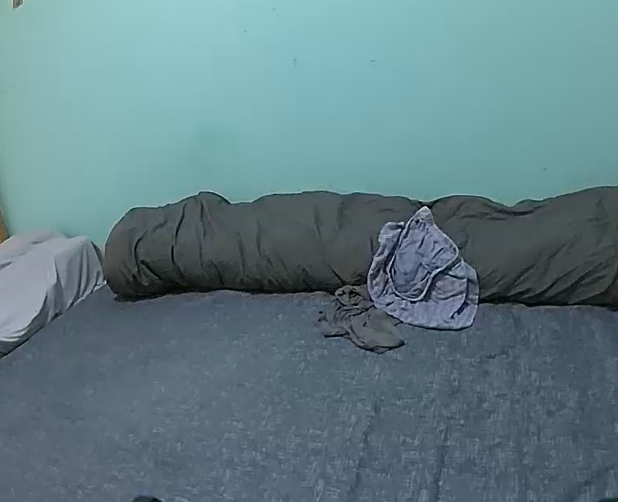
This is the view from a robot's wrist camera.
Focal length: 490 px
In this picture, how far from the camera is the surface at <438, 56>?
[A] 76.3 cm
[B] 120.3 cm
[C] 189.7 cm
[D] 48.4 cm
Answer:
[B] 120.3 cm
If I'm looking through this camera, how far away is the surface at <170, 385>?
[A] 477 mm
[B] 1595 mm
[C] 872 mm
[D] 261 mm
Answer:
[C] 872 mm
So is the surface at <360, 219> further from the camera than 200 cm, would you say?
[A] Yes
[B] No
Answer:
[B] No
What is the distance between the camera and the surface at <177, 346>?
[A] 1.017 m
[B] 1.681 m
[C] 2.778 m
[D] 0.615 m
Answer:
[A] 1.017 m
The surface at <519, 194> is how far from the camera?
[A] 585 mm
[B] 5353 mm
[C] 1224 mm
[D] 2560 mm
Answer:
[C] 1224 mm
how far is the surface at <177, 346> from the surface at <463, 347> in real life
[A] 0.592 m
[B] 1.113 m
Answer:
[A] 0.592 m
